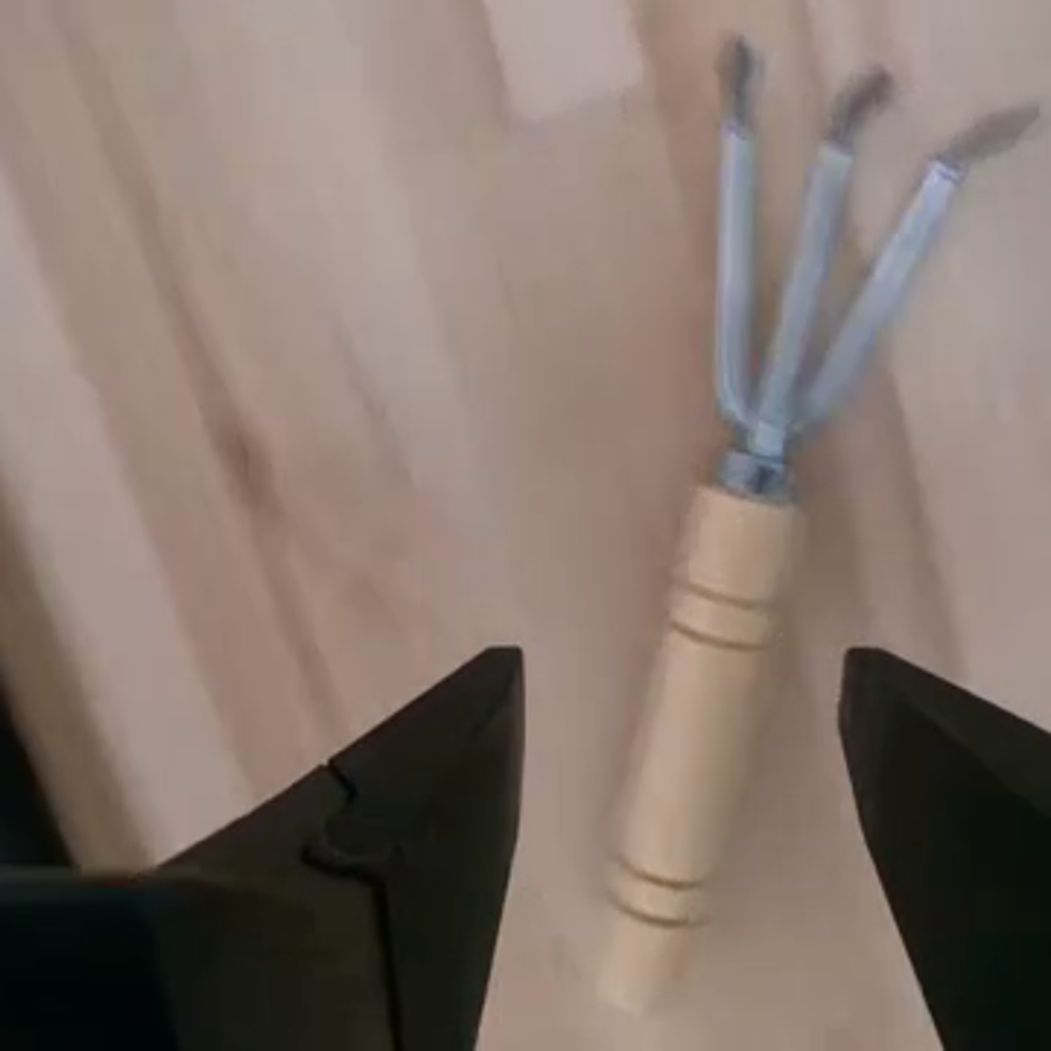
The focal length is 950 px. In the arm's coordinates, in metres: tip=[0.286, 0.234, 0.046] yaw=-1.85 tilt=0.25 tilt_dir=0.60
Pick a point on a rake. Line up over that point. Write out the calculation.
Rake: at (690, 728)
Going straight down, the gripper lands at: (722, 600)
Gap right in the picture ~ -0.005 m
Gap up in the picture ~ -0.023 m
Picture right, in the arm's axes = (cos(yaw), sin(yaw)) = (cos(-1.85), sin(-1.85)) = (-0.276, -0.961)
Picture up, in the arm's axes = (-sin(yaw), cos(yaw)) = (0.961, -0.276)
Move = gap right * picture right + gap up * picture up = -0.005 * (-0.276, -0.961) + (-0.023) * (0.961, -0.276) = (-0.021, 0.011) m
New position = tip + move = (0.286, 0.234) + (-0.021, 0.011) = (0.265, 0.245) m
Length of the move = sqrt((-0.021)**2 + 0.011**2) = 0.024 m
Lined up before moving (within 0.02 m)? 0.024 >= 0.02, so no
